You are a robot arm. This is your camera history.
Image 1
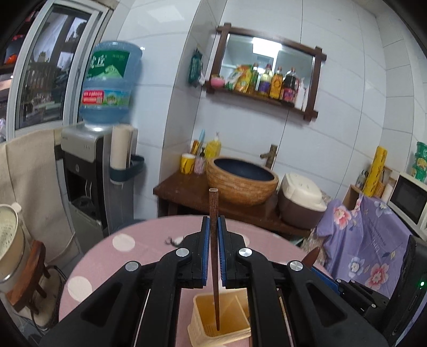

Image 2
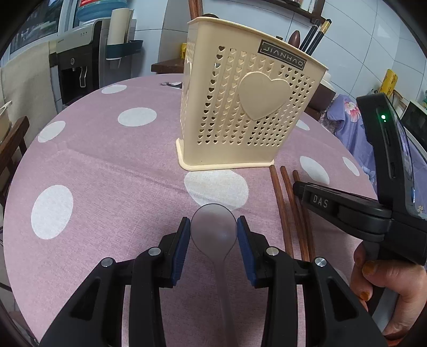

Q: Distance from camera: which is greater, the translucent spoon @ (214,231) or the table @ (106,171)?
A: The more distant is the table.
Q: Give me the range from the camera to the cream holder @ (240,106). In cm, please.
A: I'd say 13.6 centimetres.
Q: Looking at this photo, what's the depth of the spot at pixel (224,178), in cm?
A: 18.6 centimetres from the camera.
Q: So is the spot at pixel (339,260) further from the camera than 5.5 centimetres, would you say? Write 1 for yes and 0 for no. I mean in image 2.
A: 1
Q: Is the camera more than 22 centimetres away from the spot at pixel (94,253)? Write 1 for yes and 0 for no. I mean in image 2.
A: 0
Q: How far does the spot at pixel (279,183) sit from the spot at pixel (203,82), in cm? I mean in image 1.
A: About 80.6 centimetres.
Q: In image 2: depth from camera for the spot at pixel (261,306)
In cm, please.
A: Around 10.1 centimetres.
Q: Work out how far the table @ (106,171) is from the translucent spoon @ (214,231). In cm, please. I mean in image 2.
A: It comes to 13.8 centimetres.
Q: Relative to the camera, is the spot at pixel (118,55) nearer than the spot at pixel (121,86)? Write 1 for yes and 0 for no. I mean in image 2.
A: 0
